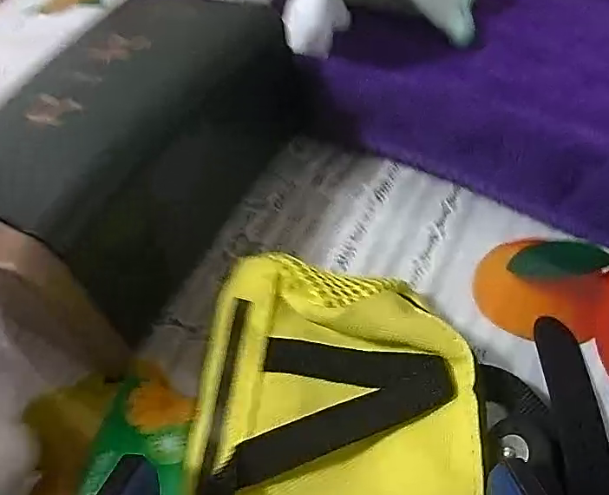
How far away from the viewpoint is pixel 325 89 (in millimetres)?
188

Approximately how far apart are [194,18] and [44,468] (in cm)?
15.3

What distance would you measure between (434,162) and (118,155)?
0.109 meters

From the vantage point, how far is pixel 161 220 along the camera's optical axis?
5.96 inches

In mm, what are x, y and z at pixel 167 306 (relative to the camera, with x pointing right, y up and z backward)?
(-45, -19, -172)

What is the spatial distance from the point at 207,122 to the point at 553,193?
115 mm

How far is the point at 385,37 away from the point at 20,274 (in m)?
0.202

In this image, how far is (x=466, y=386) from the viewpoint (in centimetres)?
12.5

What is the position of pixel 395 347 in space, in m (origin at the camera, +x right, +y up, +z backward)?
(0.023, -0.025, -0.132)

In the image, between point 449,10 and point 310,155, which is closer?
point 310,155

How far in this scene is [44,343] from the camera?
0.559 ft

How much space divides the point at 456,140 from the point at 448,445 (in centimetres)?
10.4

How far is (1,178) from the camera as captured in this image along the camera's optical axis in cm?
13.1

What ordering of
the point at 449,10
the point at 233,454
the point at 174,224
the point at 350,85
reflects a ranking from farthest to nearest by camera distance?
the point at 449,10 → the point at 350,85 → the point at 174,224 → the point at 233,454

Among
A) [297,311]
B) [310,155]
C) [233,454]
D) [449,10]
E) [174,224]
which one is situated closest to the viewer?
[233,454]

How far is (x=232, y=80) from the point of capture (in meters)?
0.159

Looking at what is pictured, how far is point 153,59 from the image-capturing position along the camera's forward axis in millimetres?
154

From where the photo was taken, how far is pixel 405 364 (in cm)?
12.9

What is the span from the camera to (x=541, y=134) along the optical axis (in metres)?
0.158

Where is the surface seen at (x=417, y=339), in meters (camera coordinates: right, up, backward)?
(0.029, -0.023, -0.131)

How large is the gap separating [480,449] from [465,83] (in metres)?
0.164

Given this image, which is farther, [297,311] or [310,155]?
[310,155]

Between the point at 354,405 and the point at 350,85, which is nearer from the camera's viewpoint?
the point at 354,405
